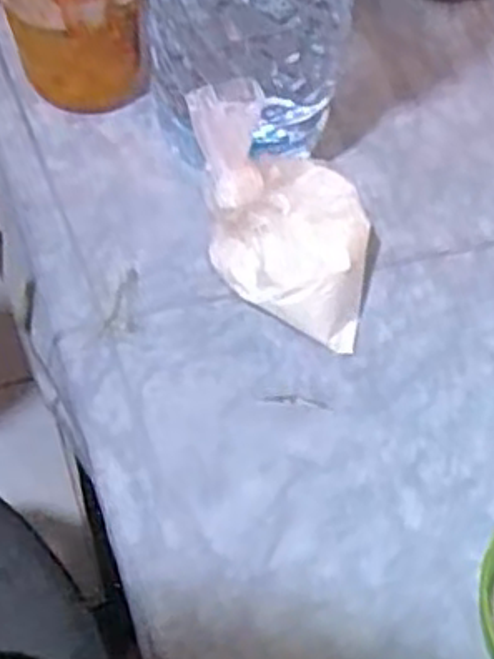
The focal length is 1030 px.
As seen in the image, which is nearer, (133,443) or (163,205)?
(133,443)

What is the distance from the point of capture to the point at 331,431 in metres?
0.443

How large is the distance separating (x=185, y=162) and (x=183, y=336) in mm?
98

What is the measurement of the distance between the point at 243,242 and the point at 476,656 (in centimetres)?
20.6

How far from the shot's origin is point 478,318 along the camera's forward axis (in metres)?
0.486

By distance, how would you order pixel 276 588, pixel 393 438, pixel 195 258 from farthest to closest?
pixel 195 258, pixel 393 438, pixel 276 588

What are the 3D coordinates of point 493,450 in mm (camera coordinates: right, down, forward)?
(110, 54, 448)

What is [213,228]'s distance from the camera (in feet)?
1.602

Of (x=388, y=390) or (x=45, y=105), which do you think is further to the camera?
(x=45, y=105)

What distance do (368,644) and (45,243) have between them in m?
0.237

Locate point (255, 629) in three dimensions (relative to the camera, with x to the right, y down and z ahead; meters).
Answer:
(0.003, 0.115, 0.389)

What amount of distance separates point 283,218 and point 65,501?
0.875 meters

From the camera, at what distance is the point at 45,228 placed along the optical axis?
0.501 metres

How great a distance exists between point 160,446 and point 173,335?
60mm

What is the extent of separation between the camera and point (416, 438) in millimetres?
445

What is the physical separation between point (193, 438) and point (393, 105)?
0.236m

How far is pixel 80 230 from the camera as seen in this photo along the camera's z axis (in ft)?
1.663

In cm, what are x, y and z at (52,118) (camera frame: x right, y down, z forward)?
(-9.7, -10.5, 55.1)

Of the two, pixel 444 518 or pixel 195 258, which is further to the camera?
pixel 195 258

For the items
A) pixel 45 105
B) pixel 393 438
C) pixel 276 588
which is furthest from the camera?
pixel 45 105

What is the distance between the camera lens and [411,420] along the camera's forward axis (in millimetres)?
450

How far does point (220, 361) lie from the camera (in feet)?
1.508

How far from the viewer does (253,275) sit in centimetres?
47.1
